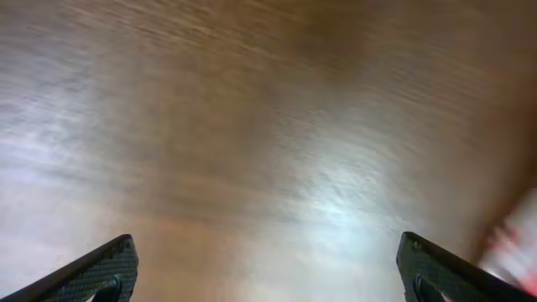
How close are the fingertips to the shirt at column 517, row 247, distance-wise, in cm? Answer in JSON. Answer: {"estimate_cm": 16.3}
